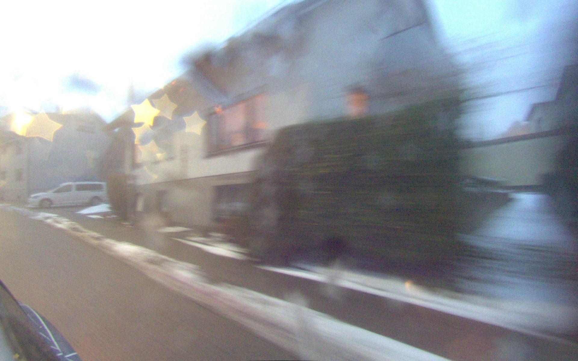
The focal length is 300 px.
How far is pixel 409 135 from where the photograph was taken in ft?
12.2

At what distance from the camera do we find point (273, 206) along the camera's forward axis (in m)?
5.05

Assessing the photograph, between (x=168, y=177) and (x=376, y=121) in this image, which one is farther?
(x=168, y=177)

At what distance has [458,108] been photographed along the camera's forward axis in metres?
3.34

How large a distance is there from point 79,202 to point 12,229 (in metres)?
12.0

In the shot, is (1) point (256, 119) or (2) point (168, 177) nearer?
(1) point (256, 119)

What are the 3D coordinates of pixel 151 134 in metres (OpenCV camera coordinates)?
(-5.66, -1.87, 12.80)

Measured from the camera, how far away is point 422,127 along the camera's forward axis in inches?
142

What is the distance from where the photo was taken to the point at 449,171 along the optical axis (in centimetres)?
342

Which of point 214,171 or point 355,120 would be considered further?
point 214,171

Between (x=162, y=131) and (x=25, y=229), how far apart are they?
592 centimetres

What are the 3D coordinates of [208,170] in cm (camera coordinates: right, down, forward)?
(-239, -26, 942)

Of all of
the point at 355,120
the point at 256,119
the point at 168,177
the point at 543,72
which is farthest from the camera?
the point at 168,177

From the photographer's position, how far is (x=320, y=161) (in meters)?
4.65

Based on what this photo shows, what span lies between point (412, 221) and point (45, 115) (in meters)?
43.2

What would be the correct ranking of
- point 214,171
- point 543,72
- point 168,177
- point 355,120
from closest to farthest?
point 543,72
point 355,120
point 214,171
point 168,177

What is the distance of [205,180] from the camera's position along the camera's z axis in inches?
378

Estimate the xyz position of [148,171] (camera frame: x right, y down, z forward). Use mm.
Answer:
(-5866, -334, 12922)

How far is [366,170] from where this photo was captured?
4112 mm

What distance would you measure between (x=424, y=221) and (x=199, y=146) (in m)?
7.91

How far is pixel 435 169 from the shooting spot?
3478mm

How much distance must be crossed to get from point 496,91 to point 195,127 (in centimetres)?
858

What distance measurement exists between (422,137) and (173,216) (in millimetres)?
9584
